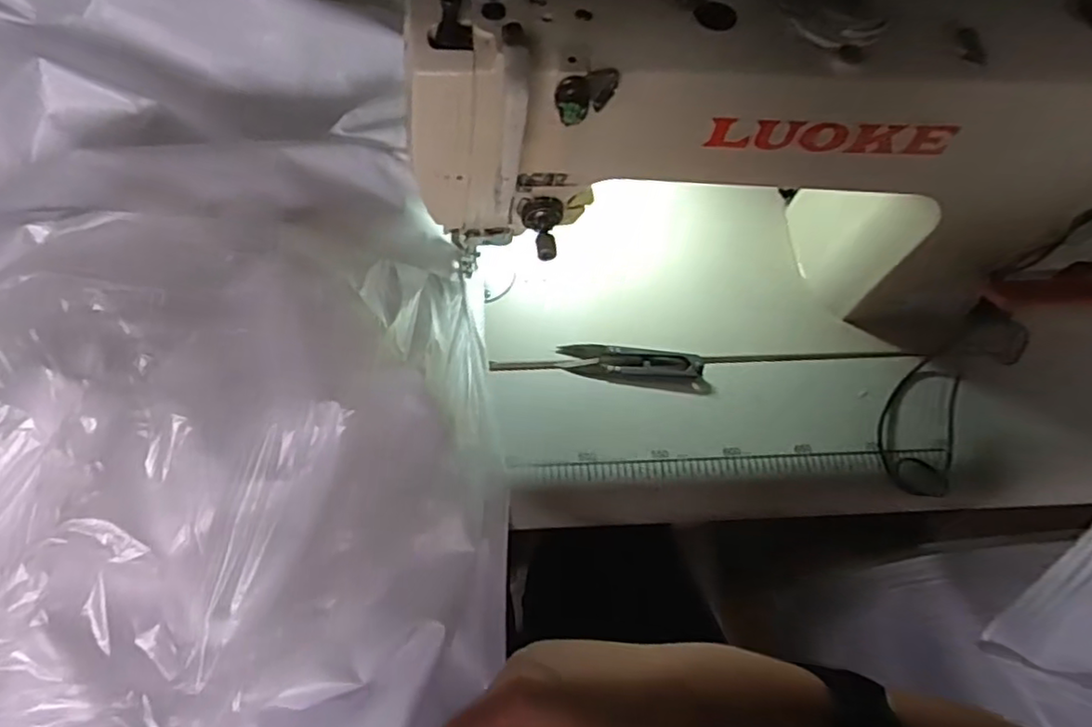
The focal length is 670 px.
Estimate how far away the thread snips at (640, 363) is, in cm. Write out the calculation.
Endpoints: (558, 353), (704, 361)
Real size ≈ 10.5 cm
Size in the image = √((704 - 558)² + (361 - 353)²) = 146 px
Depth = focal length × real size / size in the image = 670 × 10.5 / 146 = 48.2 cm
